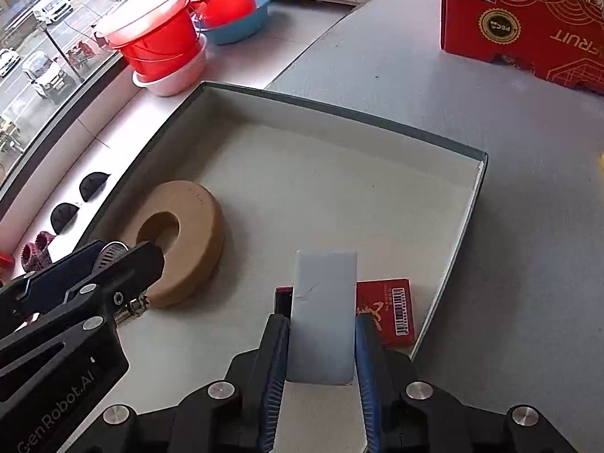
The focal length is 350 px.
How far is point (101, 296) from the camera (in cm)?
10.3
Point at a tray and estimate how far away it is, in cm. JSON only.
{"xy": [341, 114], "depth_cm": 20.1}
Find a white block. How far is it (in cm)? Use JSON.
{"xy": [323, 315], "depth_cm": 12.0}
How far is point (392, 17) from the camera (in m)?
0.300
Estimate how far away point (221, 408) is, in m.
0.072
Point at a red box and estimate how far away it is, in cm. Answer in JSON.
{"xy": [389, 312], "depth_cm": 16.3}
